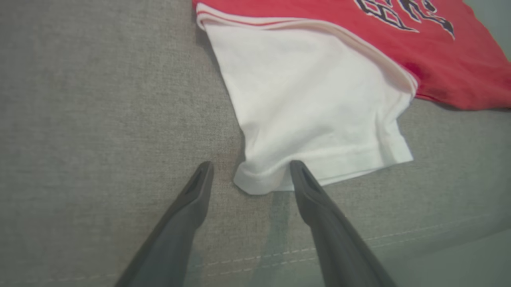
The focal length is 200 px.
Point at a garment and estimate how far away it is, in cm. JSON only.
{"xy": [321, 93], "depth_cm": 11.1}
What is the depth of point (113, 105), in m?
0.094
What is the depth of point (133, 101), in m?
0.098
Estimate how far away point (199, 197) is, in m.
0.079
